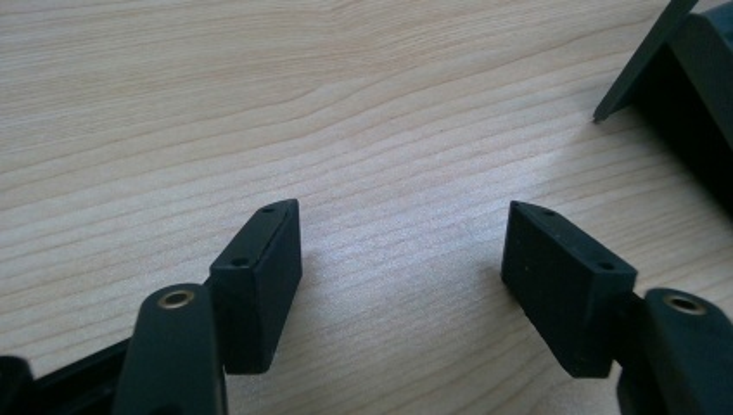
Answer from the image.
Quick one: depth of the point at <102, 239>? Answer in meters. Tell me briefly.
The camera is separated from the point at <102, 239> by 0.112 m.
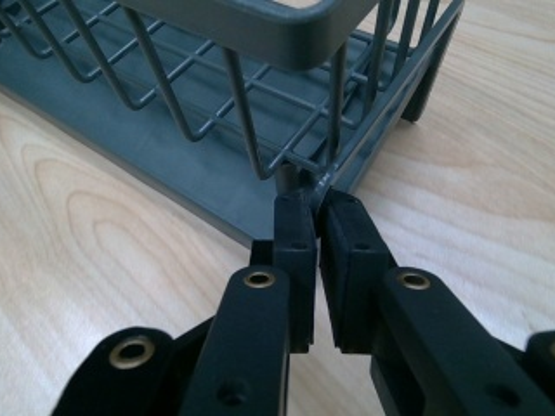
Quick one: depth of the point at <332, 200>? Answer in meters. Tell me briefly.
The camera is separated from the point at <332, 200> by 0.098 m.
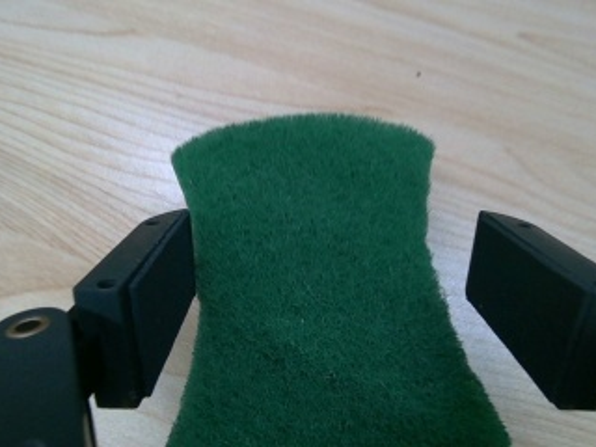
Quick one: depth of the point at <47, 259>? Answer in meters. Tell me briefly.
The camera is separated from the point at <47, 259> by 0.130 m.
